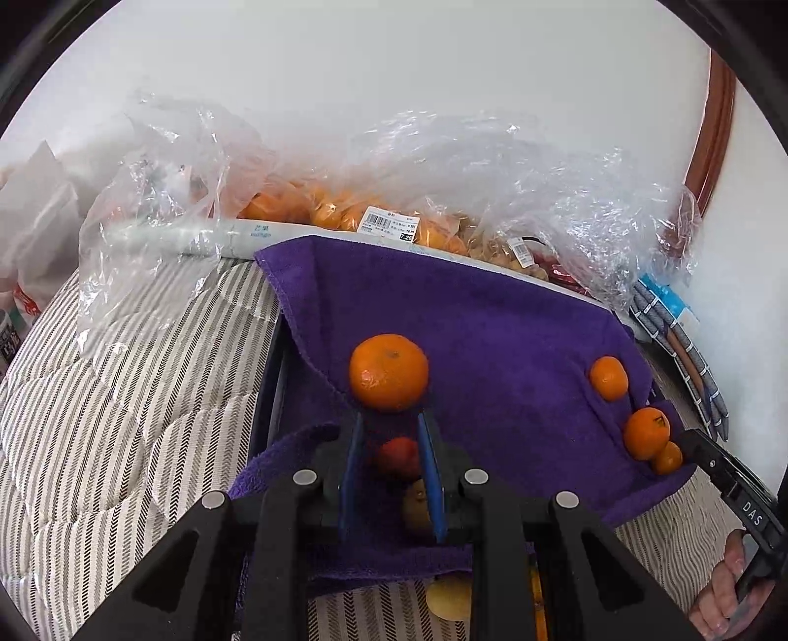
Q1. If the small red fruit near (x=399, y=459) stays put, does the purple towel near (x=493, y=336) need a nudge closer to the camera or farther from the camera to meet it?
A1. closer

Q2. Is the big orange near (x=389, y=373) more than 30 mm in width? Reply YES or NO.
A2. YES

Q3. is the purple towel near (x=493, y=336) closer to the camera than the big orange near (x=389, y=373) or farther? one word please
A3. farther

